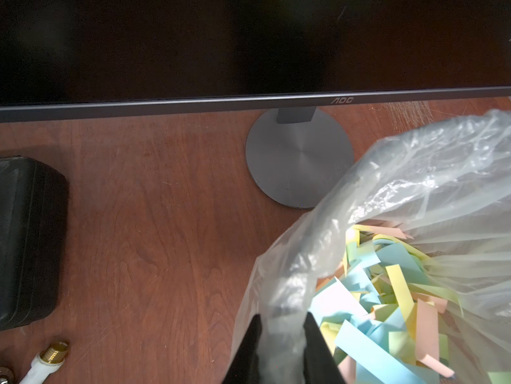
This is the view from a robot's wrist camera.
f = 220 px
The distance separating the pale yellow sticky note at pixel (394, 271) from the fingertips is 13.3 cm.
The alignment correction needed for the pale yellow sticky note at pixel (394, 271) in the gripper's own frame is 9.5 cm right and 5.2 cm down.
